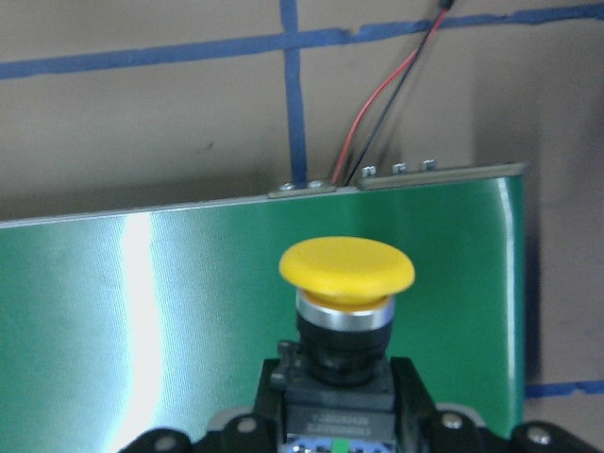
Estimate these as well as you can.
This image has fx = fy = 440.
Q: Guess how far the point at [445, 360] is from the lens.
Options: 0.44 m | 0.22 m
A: 0.22 m
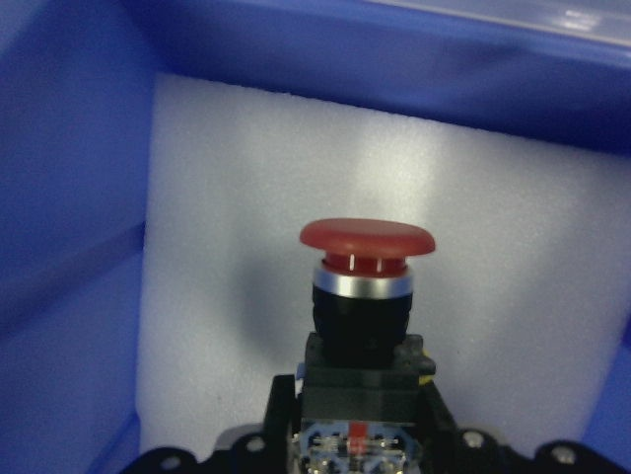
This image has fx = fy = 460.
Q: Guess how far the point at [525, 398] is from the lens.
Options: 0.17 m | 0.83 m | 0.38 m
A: 0.17 m
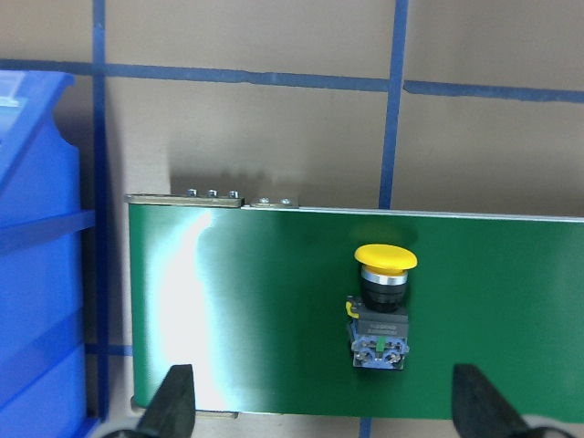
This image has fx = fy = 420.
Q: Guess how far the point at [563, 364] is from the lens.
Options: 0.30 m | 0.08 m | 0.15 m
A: 0.30 m
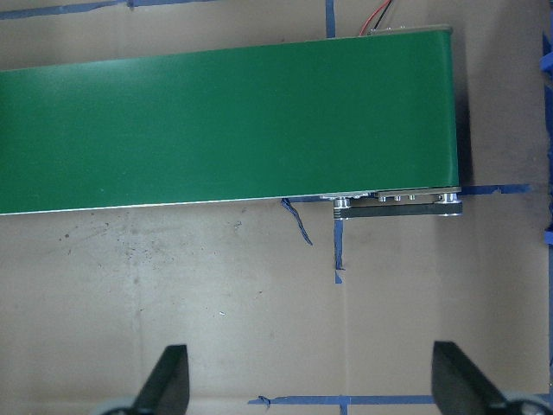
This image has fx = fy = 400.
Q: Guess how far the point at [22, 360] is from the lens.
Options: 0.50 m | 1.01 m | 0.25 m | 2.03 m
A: 0.50 m
